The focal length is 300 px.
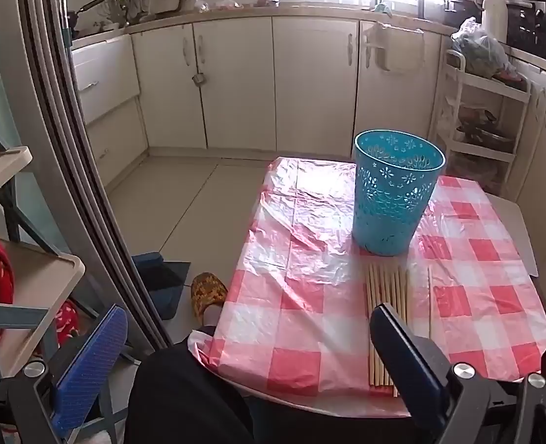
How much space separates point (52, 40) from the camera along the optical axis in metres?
0.264

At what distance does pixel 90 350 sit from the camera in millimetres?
77

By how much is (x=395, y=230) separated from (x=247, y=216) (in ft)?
2.812

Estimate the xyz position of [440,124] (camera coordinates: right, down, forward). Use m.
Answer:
(0.705, -0.400, 1.077)

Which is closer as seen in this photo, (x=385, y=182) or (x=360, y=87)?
(x=385, y=182)

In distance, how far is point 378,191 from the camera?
1.248 feet

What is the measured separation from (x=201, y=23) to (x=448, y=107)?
1.118 metres

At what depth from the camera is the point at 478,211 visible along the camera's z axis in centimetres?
52.3

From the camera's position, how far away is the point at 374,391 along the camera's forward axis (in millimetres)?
275

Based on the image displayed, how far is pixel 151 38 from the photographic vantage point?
3.878 feet

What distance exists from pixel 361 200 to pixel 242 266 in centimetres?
19.5

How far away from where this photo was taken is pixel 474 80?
834 millimetres

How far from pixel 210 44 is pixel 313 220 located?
43.33 inches

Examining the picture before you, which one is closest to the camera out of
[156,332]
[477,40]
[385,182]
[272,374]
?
[272,374]

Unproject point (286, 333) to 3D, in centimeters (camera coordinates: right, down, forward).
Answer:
(1.7, 13.1, 34.0)

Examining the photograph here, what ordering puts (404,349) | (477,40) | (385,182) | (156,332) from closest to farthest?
(404,349) < (385,182) < (156,332) < (477,40)

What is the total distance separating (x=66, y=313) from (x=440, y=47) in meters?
1.498

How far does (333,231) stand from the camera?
0.490 m

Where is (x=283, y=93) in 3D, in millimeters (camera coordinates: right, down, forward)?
(53, -583, 1290)

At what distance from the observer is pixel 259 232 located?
0.484 meters

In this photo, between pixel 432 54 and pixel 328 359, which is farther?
pixel 432 54

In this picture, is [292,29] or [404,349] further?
[292,29]

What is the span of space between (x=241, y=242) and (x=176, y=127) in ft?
2.621
